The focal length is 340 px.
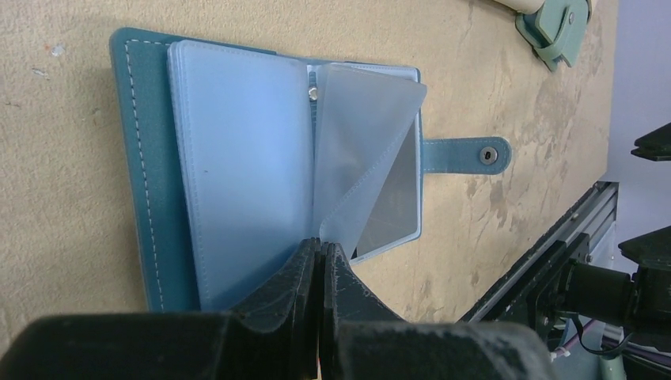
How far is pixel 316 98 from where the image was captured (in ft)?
0.47

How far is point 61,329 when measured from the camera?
0.104 ft

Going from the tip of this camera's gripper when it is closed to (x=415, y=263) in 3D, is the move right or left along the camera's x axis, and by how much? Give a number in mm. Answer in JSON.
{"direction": "right", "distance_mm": 58}

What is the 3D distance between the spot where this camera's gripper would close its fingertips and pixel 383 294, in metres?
0.08

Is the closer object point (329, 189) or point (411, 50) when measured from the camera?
point (329, 189)

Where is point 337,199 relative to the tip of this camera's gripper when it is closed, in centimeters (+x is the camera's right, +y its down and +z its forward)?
(0.6, -2.1, 0.1)

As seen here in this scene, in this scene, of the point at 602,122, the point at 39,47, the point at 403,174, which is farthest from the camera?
the point at 602,122

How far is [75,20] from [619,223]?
0.80 metres

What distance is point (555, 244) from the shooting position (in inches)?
16.67

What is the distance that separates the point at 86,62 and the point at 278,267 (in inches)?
3.59

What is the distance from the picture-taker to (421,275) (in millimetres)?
235

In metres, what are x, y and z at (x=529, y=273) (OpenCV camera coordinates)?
(0.210, 0.090, 0.374)

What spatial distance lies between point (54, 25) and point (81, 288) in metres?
0.08

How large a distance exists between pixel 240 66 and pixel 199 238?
0.187 ft

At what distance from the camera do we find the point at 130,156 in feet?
0.32

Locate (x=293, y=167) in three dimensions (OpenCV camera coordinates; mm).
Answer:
(-18, -9, 132)

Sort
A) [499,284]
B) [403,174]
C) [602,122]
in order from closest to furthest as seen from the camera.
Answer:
1. [403,174]
2. [499,284]
3. [602,122]

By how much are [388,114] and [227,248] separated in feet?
0.32

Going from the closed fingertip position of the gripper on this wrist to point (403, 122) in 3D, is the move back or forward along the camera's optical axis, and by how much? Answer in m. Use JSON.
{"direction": "forward", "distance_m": 0.025}

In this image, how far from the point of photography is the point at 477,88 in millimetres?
257

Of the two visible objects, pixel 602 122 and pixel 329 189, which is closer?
pixel 329 189

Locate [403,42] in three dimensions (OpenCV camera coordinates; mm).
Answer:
(37, -86, 196)

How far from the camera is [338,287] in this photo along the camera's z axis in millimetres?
90

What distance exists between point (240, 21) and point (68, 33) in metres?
0.06

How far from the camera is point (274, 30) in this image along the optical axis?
142 millimetres

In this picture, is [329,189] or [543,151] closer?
[329,189]

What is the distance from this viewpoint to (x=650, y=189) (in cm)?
57.4
